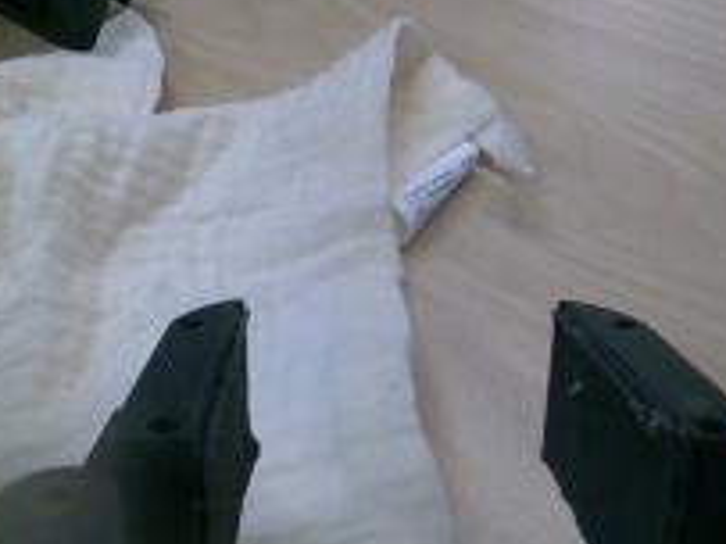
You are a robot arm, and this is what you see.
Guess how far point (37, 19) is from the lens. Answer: About 27.5 centimetres from the camera.
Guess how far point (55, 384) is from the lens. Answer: About 18.6 centimetres from the camera.
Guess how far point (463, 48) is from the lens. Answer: About 24.0 centimetres from the camera.
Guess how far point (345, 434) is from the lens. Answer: About 16.1 centimetres from the camera.
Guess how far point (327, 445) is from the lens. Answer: About 16.1 centimetres from the camera.
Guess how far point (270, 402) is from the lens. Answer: About 17.1 centimetres from the camera.
